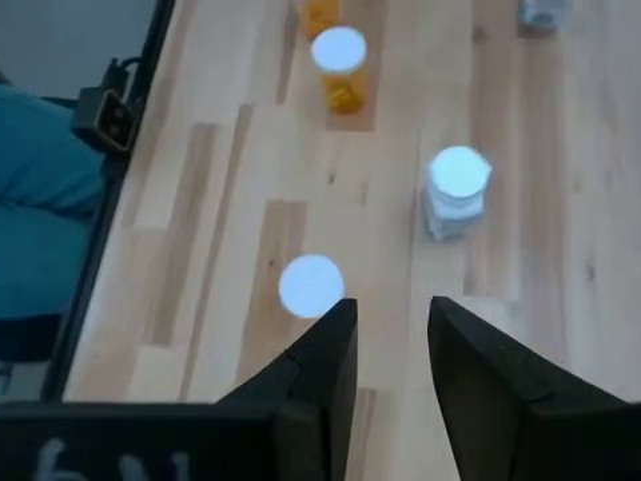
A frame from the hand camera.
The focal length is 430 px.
the spot at (40, 79) camera distance (cm) = 142.8
closer: the spot at (565, 227) or the spot at (95, 161) = spot at (565, 227)
camera range to the spot at (401, 426) (cm) = 32.6
the spot at (414, 297) / the spot at (95, 161) distance (cm) = 53.3
straight-line distance the spot at (313, 398) to the spot at (565, 227) (cm) = 36.1
the spot at (608, 235) camera distance (cm) = 34.5
nearest to cam (the spot at (313, 398)|the spot at (414, 297)) = spot at (313, 398)
